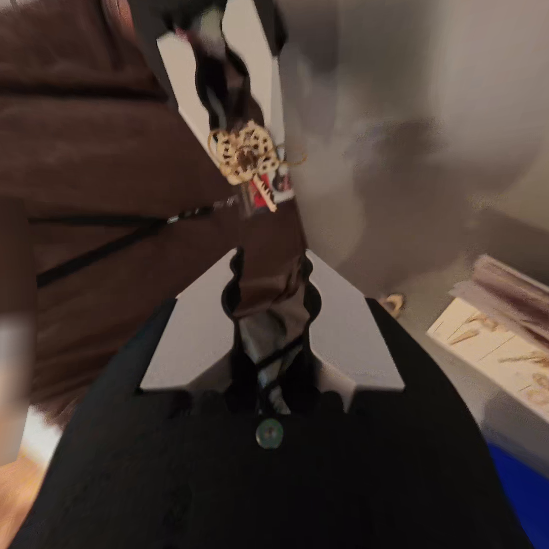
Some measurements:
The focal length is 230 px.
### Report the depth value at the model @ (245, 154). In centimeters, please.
17.5 centimeters.

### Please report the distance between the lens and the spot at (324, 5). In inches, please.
8.9 inches.

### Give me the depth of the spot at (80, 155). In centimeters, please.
29.5 centimeters.

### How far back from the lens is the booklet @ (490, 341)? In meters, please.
0.221 meters.

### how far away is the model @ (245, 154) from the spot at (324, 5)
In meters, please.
0.193 meters.

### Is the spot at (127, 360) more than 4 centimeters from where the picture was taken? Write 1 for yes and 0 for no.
1

